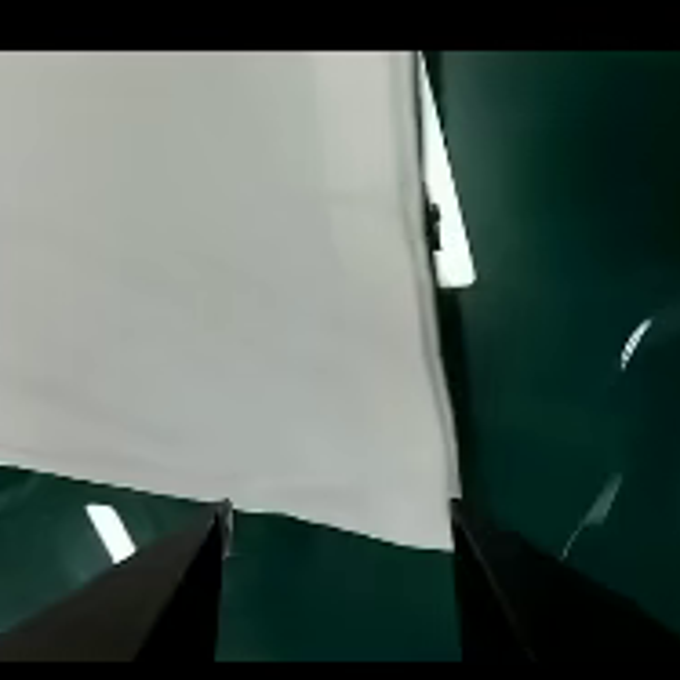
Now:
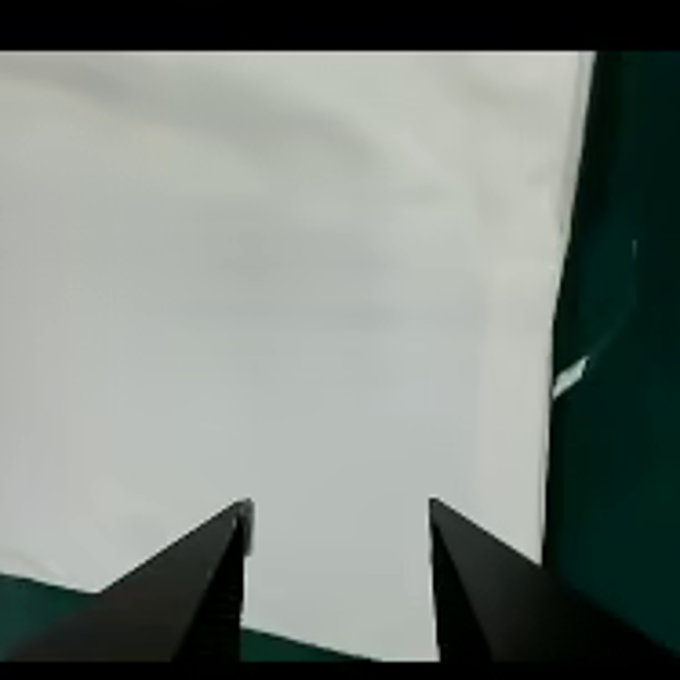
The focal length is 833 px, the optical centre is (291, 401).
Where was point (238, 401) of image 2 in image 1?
[118, 161]
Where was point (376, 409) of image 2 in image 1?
[273, 110]
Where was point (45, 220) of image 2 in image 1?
out of view
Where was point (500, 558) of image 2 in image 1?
on the gripper
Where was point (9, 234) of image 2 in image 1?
out of view
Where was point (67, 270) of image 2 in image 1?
out of view
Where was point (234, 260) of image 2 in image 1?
out of view
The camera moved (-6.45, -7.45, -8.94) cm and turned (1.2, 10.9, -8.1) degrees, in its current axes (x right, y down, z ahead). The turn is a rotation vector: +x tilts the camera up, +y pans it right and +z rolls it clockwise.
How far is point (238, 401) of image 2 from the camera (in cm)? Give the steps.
Match in image 1: (118, 161)
Lens distortion: small
Without the rotation = (118, 161) rotated by (-1.2, -10.9, 8.1) degrees = (-17, 132)
Disparity in y = 132 - 401 = -269 px
Pixels from centre = 132 - 401 = -269 px
Depth = (focal length * move down - pixels from centre * move ahead) / disparity = (833 * (-7.45) - (-269) * (-8.94)) / (-269) = (-6205.85 - 2404.86) / (-269) = -8610.71 / (-269) = 32.0 cm
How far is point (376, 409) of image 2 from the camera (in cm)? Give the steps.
Match in image 1: (273, 110)
Lens distortion: small
Without the rotation = (273, 110) rotated by (-1.2, -10.9, 8.1) degrees = (154, 114)
Disparity in y = 114 - 409 = -295 px
Pixels from centre = 114 - 401 = -287 px
Depth = (focal length * move down - pixels from centre * move ahead) / disparity = (833 * (-7.45) - (-287) * (-8.94)) / (-295) = (-6205.85 - 2565.78) / (-295) = -8771.63 / (-295) = 29.7 cm
